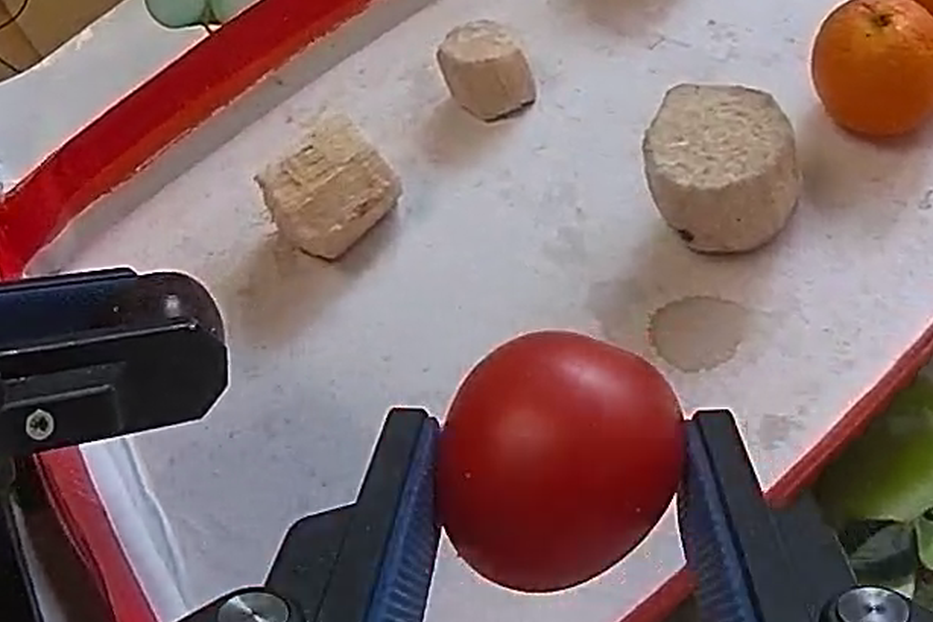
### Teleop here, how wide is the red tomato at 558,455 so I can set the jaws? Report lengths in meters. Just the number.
0.031

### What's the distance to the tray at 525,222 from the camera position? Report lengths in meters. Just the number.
0.231

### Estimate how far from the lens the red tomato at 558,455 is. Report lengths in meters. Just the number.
0.109

